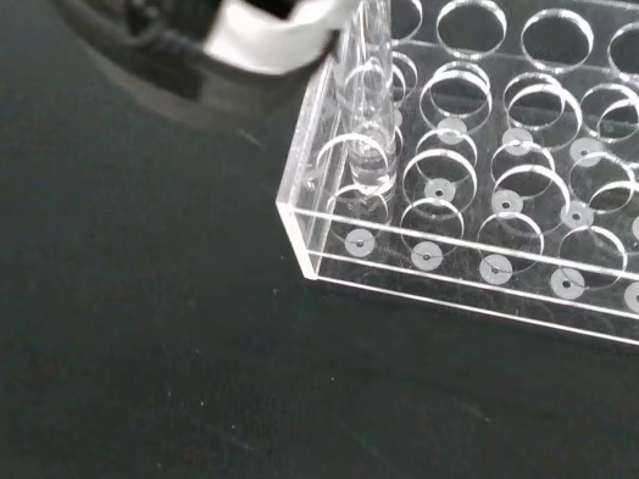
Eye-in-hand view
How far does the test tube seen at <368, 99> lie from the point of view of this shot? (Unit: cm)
Around 21.9 cm.
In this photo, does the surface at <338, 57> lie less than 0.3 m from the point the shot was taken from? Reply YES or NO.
YES.
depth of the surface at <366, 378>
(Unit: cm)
Around 25.4 cm.
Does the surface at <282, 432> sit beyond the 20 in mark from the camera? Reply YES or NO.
NO.
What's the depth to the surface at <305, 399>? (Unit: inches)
Around 10.0 in.
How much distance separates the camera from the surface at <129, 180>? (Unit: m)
Around 0.284 m.
